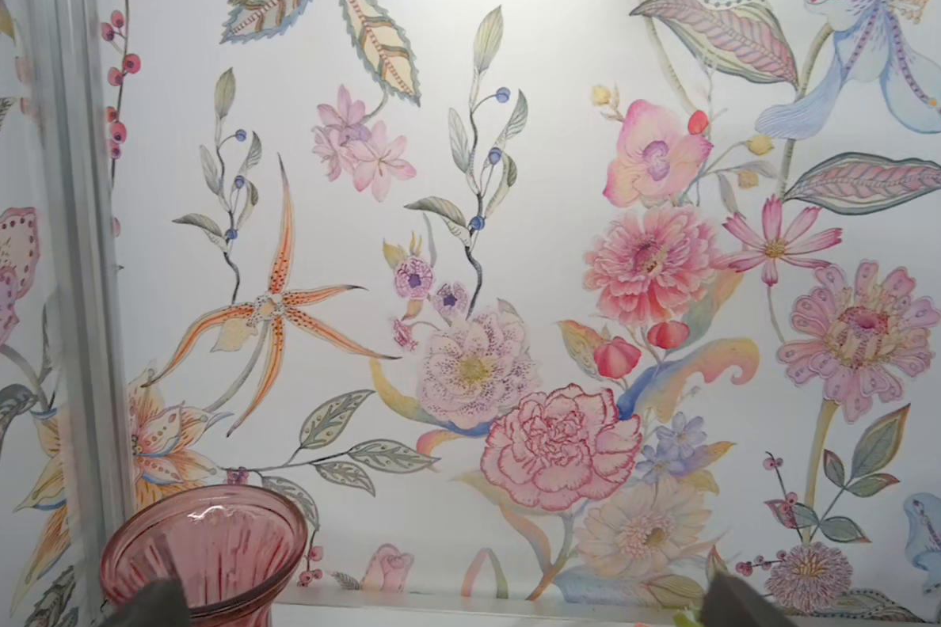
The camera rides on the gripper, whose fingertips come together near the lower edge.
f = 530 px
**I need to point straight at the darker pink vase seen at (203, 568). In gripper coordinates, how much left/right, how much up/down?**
left: 14.1 centimetres / down: 17.6 centimetres

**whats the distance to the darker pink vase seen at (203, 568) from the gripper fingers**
27.1 centimetres

